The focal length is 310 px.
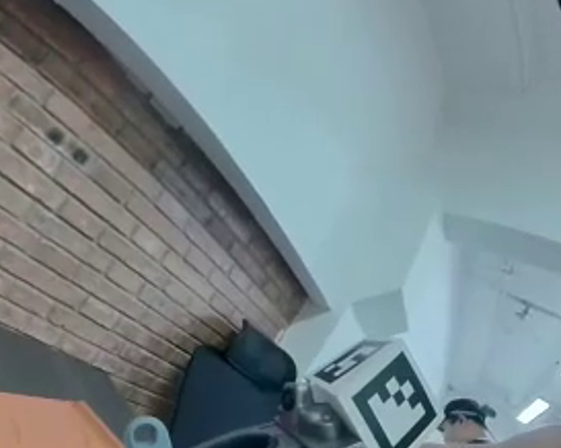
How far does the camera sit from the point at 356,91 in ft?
4.000

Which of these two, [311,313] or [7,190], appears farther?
[311,313]

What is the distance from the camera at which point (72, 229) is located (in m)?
0.619

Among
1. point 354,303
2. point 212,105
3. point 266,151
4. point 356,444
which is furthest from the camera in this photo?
point 354,303

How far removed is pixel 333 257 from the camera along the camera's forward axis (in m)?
1.236

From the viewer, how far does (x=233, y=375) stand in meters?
0.887

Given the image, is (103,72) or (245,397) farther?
(245,397)

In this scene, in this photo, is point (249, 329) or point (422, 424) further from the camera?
point (249, 329)

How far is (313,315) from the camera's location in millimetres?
1338

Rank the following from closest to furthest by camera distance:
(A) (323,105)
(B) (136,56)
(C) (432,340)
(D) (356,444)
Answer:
(D) (356,444), (B) (136,56), (A) (323,105), (C) (432,340)

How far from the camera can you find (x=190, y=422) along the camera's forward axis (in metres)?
0.715

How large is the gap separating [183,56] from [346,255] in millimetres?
919

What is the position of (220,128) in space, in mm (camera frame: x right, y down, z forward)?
(-131, -231, 768)

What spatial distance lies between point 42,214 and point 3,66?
1.092 feet

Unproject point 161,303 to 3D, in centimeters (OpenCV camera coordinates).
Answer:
(-33.2, 21.5, 82.4)

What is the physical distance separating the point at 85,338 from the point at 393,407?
0.752 metres

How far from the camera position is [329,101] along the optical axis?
1097 mm

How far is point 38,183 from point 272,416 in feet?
3.322

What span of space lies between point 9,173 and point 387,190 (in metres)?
1.417

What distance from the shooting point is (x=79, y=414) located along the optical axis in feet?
0.905

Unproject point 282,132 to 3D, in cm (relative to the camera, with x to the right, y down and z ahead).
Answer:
(1.1, -25.6, 93.5)

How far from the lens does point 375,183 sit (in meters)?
1.400

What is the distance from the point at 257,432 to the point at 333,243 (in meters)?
1.042
